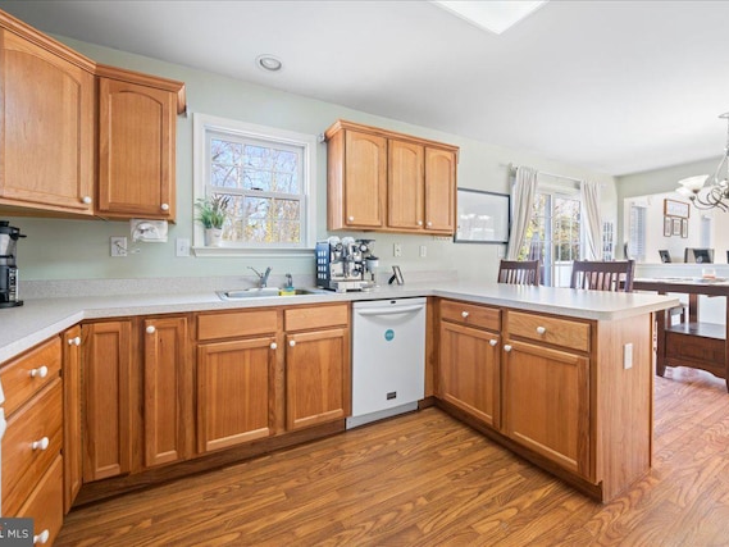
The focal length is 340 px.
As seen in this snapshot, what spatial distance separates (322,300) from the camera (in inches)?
82.5

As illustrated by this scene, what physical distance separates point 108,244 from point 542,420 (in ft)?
8.72

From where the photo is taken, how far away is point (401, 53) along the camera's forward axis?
7.27ft

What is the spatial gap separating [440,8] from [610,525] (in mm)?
2554

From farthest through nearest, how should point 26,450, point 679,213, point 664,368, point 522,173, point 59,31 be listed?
point 679,213, point 522,173, point 664,368, point 59,31, point 26,450

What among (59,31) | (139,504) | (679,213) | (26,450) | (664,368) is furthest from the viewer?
(679,213)

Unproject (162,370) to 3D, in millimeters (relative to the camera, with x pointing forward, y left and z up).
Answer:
(1667, 998, -479)

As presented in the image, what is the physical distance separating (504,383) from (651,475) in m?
0.81

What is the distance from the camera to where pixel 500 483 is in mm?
1755

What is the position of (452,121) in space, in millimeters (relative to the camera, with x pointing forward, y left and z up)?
(3298, -834, 1447)

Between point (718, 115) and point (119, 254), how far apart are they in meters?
5.01

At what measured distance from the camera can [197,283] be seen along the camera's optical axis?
7.51 feet

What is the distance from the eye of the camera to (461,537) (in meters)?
1.41

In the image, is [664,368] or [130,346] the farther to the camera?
[664,368]

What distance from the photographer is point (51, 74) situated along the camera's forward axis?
154 cm

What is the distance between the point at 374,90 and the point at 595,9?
4.60ft

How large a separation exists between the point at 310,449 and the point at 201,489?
0.61 meters

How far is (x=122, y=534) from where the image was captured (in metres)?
1.40

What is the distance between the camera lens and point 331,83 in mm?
2551

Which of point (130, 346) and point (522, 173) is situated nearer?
point (130, 346)

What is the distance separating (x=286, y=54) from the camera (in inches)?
85.9

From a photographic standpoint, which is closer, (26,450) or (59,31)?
(26,450)

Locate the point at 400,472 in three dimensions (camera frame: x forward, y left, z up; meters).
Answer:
(1.84, -0.19, -1.06)
